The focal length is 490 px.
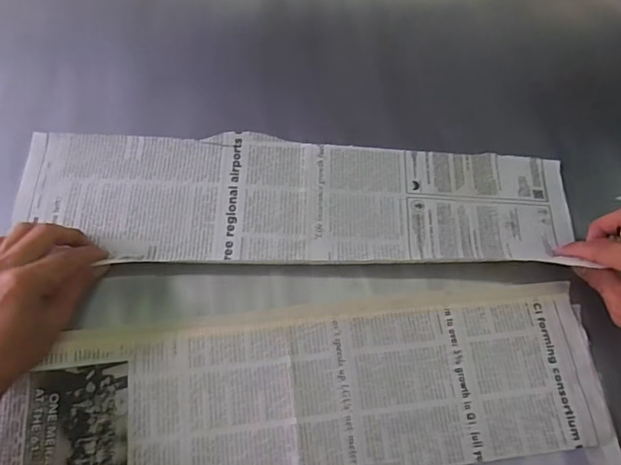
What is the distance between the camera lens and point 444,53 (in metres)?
0.567

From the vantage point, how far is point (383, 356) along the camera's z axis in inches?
16.72

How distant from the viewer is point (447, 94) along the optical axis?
1.782ft

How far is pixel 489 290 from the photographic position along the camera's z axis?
45.6 cm

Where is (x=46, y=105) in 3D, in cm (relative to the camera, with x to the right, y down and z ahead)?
(-27.3, -13.1, 50.2)

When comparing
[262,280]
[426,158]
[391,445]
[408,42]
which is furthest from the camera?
[408,42]

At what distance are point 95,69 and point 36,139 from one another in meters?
0.101

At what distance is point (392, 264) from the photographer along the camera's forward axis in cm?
45.5

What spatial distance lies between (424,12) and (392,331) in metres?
0.396

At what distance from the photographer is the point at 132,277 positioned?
0.439 m

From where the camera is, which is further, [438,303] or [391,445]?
[438,303]

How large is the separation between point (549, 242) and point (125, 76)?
1.544 feet

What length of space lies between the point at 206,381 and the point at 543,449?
28.9 centimetres

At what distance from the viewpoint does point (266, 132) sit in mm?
498

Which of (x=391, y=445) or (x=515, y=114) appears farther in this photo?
(x=515, y=114)

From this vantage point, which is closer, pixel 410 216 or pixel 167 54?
pixel 410 216

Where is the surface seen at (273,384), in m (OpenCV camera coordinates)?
(-0.032, 0.129, 0.412)

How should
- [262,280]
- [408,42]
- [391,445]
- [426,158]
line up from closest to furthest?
[391,445]
[262,280]
[426,158]
[408,42]

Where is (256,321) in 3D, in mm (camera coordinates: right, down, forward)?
(-48, 79, 431)

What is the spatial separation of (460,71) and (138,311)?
43.2 centimetres

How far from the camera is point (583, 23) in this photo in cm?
60.3

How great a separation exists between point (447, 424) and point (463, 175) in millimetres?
242

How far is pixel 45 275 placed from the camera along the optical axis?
0.378 meters
